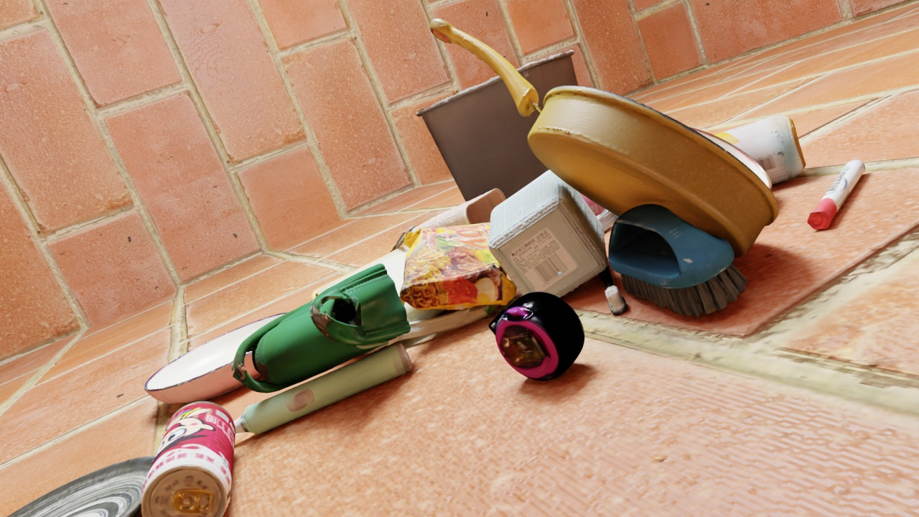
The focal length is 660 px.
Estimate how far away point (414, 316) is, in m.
0.651
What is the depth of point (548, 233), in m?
0.568
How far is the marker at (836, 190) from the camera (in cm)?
55.6
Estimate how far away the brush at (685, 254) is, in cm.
48.4
